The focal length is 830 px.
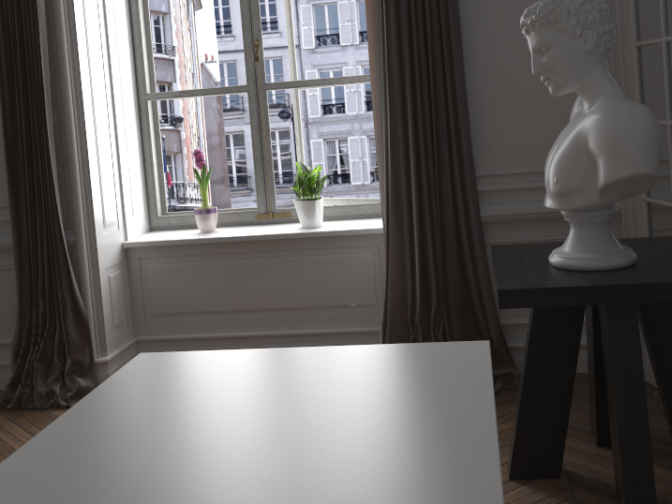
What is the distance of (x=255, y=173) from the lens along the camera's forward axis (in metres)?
4.77

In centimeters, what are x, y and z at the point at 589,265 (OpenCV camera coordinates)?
(82, 4, 269)

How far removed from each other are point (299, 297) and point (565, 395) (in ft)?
6.28

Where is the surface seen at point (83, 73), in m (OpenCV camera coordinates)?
(-1.29, -0.91, 4.17)

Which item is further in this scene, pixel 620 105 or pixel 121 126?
pixel 121 126

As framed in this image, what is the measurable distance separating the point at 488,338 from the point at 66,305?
6.83 feet

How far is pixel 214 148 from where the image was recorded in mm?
7635

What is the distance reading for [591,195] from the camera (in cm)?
261

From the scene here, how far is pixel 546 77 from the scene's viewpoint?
8.81 ft

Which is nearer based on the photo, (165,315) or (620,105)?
(620,105)

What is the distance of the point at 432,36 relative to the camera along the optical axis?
3692 mm

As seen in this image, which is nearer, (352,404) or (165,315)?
(352,404)

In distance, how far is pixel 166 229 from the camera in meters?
4.94

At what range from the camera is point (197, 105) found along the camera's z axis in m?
7.56

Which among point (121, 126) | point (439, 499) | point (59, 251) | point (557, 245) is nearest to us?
point (439, 499)

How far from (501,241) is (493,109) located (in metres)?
0.63

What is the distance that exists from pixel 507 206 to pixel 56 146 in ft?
7.51

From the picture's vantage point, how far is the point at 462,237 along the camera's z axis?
388 cm

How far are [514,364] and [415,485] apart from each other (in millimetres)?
2652

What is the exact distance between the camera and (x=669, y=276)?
8.33ft

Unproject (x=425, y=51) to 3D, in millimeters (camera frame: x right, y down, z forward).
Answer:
(419, -927, 3771)

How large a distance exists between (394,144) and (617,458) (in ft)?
5.72

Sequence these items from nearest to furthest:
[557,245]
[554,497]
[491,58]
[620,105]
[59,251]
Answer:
[620,105] < [554,497] < [557,245] < [491,58] < [59,251]
